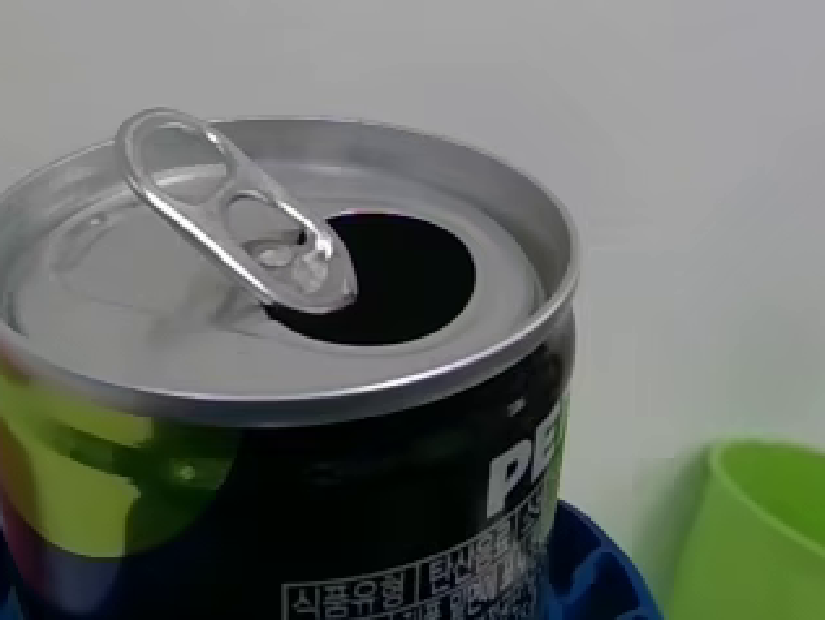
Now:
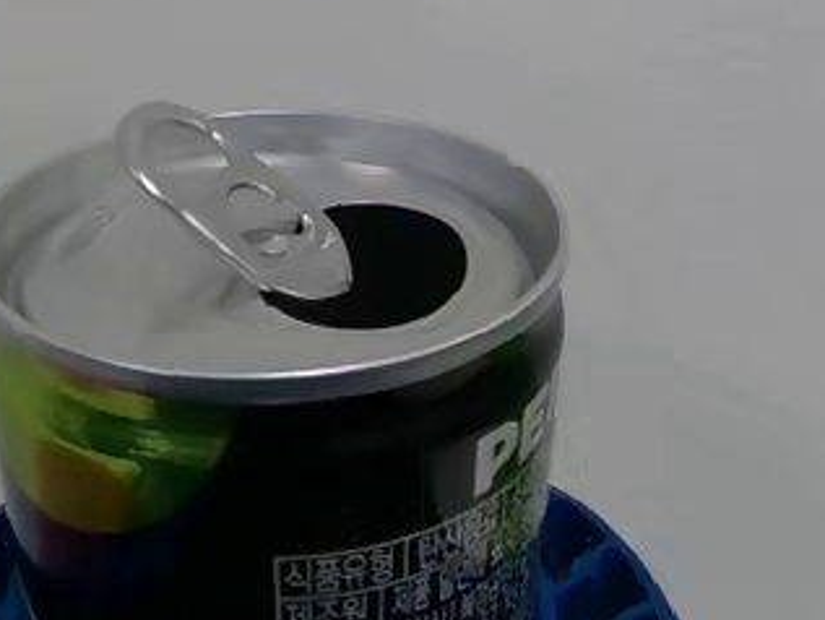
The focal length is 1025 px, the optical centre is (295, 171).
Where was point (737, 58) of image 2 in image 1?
[458, 41]
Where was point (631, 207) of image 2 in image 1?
[401, 109]
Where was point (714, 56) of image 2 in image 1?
[447, 37]
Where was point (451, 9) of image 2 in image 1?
out of view
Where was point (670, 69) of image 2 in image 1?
[427, 40]
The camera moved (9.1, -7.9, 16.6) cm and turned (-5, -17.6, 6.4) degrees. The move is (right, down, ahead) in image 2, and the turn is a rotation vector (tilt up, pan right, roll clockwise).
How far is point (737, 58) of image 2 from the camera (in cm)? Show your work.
In image 1: (458, 41)
Lens distortion: small
Corrected for the turn = (458, 41) rotated by (5, 17.6, -6.4) degrees = (791, -109)
Parallax in y = -109 - 58 = -167 px
Pixels from centre = -109 - 171 = -280 px
Depth = (focal length * move down - pixels from centre * move ahead) / parallax = (1025 * (-7.9) - (-280) * 16.6) / (-167) = (-8097.5 - (-4648)) / (-167) = -3449.5 / (-167) = 20.7 cm
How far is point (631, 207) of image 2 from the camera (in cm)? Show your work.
In image 1: (401, 109)
Lens distortion: small
Corrected for the turn = (401, 109) rotated by (5, 17.6, -6.4) degrees = (729, -22)
Parallax in y = -22 - 207 = -229 px
Pixels from centre = -22 - 171 = -193 px
Depth = (focal length * move down - pixels from centre * move ahead) / parallax = (1025 * (-7.9) - (-193) * 16.6) / (-229) = (-8097.5 - (-3203.8)) / (-229) = -4893.7 / (-229) = 21.4 cm
